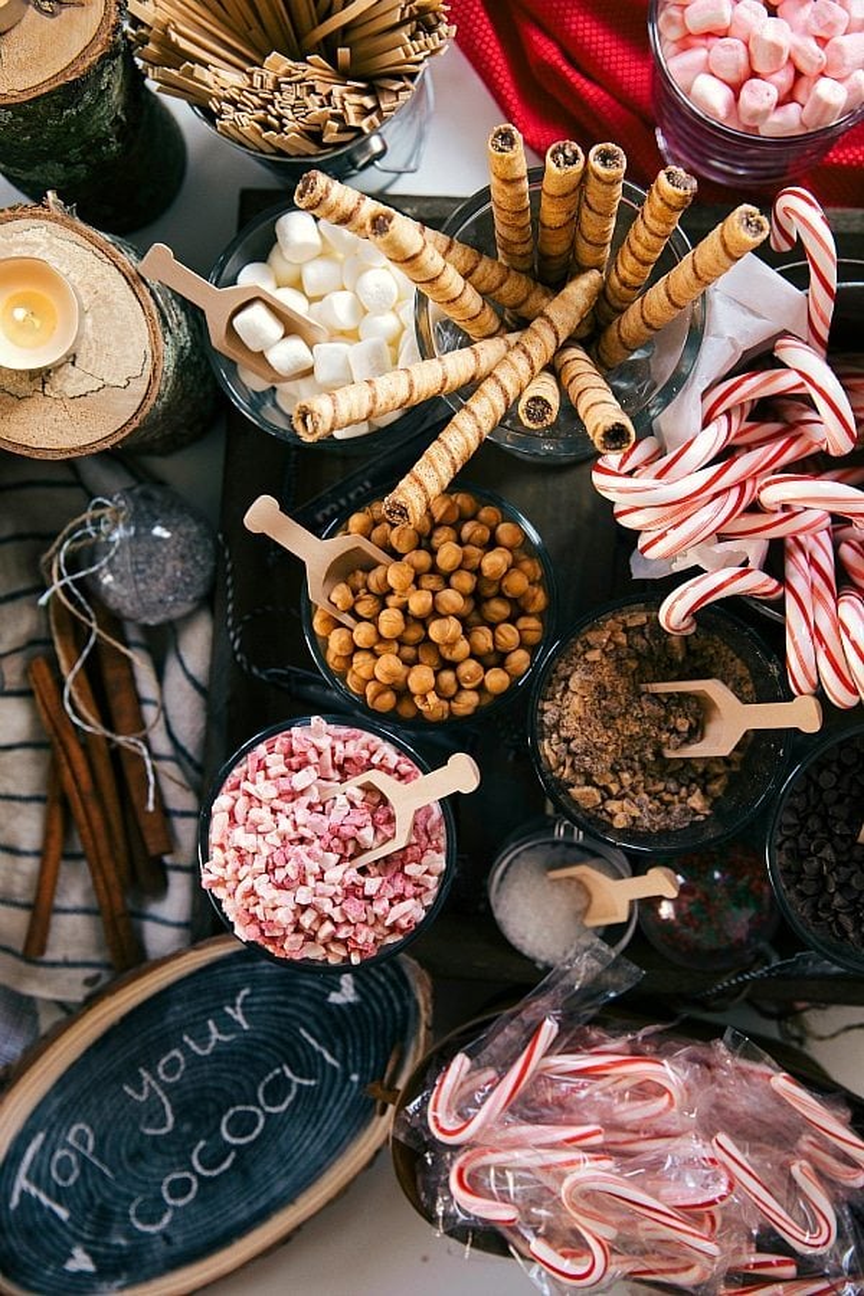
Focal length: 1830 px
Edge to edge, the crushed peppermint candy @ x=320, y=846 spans 0.100m.
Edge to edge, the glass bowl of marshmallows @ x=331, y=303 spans 0.109m.
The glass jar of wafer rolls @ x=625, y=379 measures 0.117m across.
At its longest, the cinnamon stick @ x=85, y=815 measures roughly 0.154m.
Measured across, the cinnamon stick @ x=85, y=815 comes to 0.013m.
